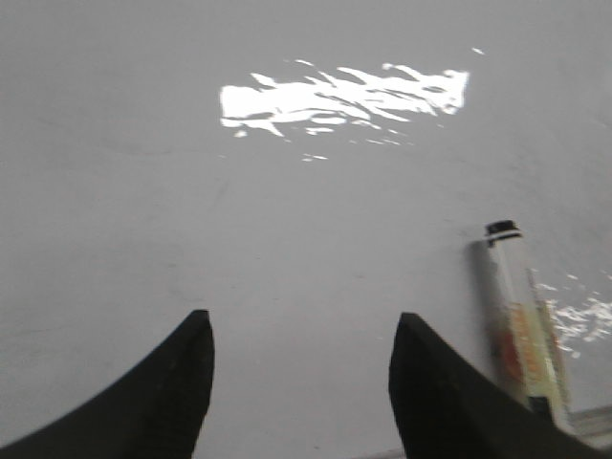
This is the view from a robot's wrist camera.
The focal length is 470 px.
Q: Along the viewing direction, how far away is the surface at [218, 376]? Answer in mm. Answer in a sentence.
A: In this image, the depth of the surface at [218, 376] is roughly 212 mm.
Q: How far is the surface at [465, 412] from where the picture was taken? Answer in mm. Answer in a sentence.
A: The camera is separated from the surface at [465, 412] by 74 mm.
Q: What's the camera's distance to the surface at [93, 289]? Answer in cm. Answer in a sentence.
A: The surface at [93, 289] has a depth from the camera of 21.1 cm.
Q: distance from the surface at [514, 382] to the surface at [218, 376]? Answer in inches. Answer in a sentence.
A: Measured in 3D, the distance from the surface at [514, 382] to the surface at [218, 376] is 5.6 in.
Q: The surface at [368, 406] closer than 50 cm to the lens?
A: yes
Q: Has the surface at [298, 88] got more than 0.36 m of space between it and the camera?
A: no
